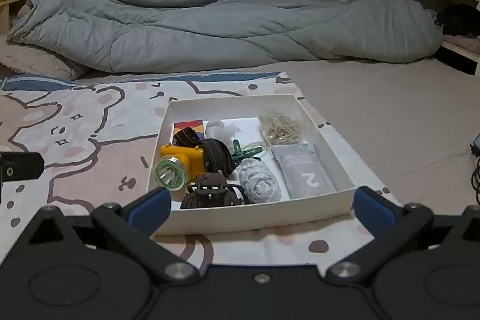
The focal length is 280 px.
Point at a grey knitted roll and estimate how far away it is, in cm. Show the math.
Pixel: (259, 184)
Edges: (244, 190), (272, 173)
Size in pixels = √((272 − 244)² + (190 − 173)²) = 33 px
Physical size ≈ 4.4 cm
Depth = focal length × physical size ÷ size in pixels = 280 × 4.4 ÷ 33 = 37.3 cm
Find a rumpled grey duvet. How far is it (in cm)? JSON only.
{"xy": [221, 26], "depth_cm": 94.0}
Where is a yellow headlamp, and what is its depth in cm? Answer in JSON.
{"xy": [179, 161], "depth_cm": 37.5}
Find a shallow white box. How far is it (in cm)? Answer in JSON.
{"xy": [259, 218], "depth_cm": 33.2}
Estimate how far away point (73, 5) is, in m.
0.842
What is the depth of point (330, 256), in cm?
29.6
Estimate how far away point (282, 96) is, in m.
0.612
